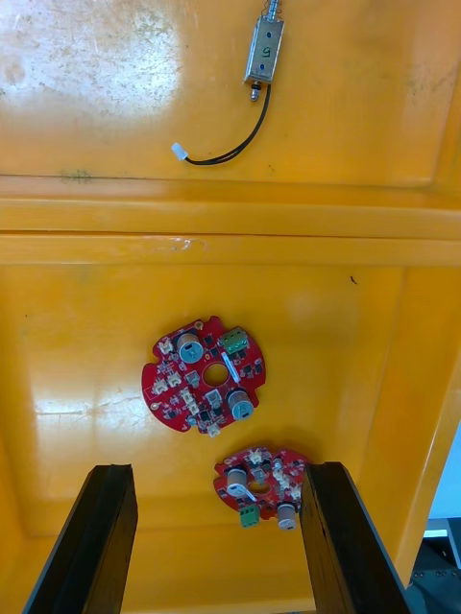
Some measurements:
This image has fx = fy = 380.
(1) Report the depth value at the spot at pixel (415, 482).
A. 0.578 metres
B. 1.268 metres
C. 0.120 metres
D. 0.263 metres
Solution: D. 0.263 metres
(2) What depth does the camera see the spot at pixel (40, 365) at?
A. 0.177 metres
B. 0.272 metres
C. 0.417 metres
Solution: B. 0.272 metres
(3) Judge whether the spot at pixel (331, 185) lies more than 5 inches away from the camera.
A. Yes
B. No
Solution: A. Yes
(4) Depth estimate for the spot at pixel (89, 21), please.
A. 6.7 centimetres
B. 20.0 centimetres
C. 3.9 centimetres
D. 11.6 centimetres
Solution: B. 20.0 centimetres
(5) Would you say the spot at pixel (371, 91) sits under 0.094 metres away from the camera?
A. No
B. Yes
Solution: A. No
